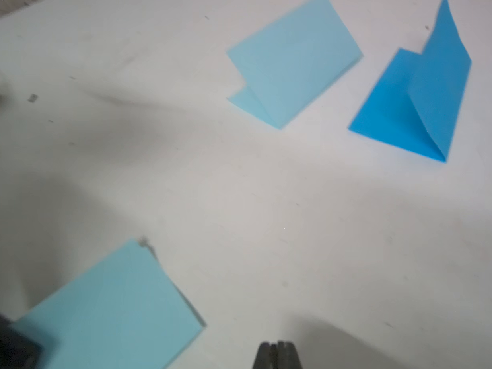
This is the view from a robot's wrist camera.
Operator: How long does the paper at pixel x=294, y=57 measure from end to end? (in inches)
Robot: 4.7
